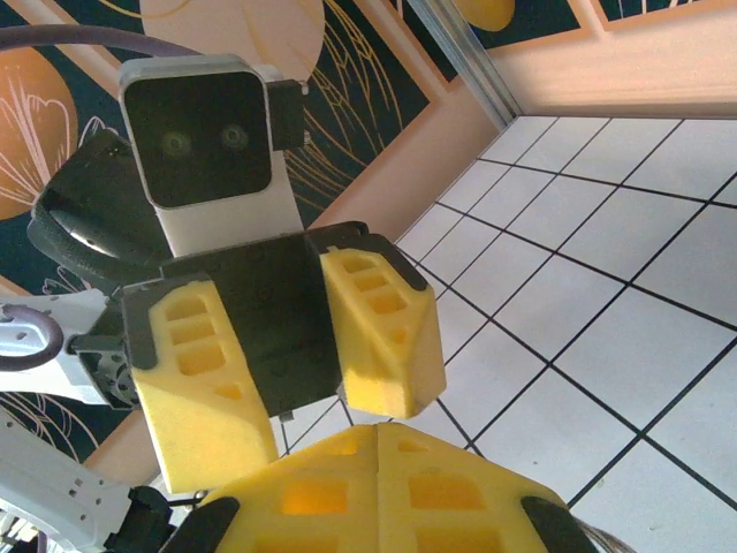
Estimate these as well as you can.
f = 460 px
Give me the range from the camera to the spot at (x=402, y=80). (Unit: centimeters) The camera sees the spot at (x=402, y=80) at a depth of 73.7 cm.
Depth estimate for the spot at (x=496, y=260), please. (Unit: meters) Looking through the camera, the spot at (x=496, y=260) is about 0.552 m away.
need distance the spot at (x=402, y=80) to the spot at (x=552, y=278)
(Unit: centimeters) Measured in 3D, the distance from the spot at (x=402, y=80) to the spot at (x=552, y=278) is 44.1 cm.
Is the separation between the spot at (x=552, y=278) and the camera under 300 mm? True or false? false
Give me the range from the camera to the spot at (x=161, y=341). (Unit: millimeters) Looking through the camera, the spot at (x=161, y=341) is about 116 mm away.
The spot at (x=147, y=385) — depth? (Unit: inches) Looking through the camera, the spot at (x=147, y=385) is about 4.1 in away.
